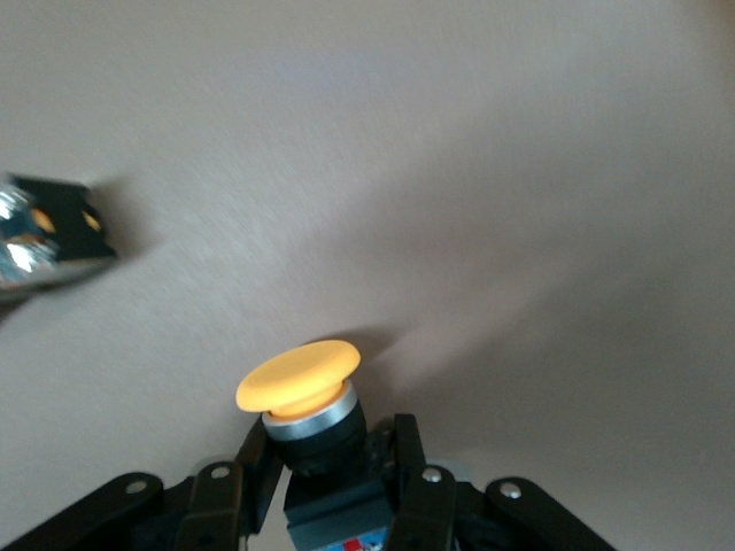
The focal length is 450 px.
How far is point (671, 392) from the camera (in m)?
0.155
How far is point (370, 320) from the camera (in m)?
0.160
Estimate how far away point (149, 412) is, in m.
0.171
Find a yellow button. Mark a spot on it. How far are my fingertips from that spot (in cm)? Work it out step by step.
Where the fingertips would meet: pixel (341, 439), depth ≈ 16.4 cm
Yellow button: pixel (300, 381), depth ≈ 13.0 cm
Ahead = object depth − fingertip depth = 13.0 − 16.4 = -3.4 cm
Right of the fingertips ≈ -1.0 cm
Down from the fingertips ≈ -2.9 cm
Straight-line distance = √(ahead² + right² + down²) = √((-3.4)² + (-1.0)² + (-2.9)²) = 4.6 cm
